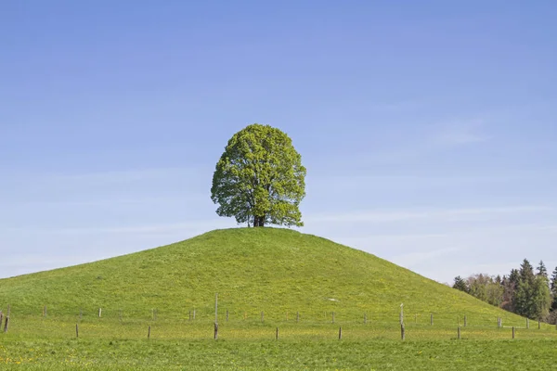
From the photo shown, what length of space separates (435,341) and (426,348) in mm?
5621

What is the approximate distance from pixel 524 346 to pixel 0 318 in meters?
48.7

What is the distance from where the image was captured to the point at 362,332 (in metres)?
74.0

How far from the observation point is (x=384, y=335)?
233ft

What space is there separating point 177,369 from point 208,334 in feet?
113

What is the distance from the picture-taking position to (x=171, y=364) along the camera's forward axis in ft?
144

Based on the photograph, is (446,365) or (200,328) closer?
(446,365)

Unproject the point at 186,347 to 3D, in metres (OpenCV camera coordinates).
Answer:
(-7.92, 13.88, 56.00)

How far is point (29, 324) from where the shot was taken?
7506 cm

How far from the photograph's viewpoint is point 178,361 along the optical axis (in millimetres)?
47156

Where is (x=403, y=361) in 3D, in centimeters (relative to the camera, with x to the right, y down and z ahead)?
(927, 1307, 4853)

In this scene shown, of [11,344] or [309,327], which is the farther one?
[309,327]

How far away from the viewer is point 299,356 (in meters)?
50.5

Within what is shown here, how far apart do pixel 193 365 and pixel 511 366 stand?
73.3 ft

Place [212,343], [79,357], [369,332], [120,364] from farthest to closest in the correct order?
[369,332]
[212,343]
[79,357]
[120,364]

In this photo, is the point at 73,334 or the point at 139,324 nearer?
the point at 73,334

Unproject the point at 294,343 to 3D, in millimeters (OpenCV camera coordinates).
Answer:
(1462, 14247, 58812)

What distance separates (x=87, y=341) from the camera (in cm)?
5656

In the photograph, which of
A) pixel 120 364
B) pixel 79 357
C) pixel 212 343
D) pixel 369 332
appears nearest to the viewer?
pixel 120 364

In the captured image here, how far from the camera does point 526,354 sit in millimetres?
52719

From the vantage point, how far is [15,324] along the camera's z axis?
2921 inches

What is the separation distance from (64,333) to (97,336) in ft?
14.6

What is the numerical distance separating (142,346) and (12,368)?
23.8 metres
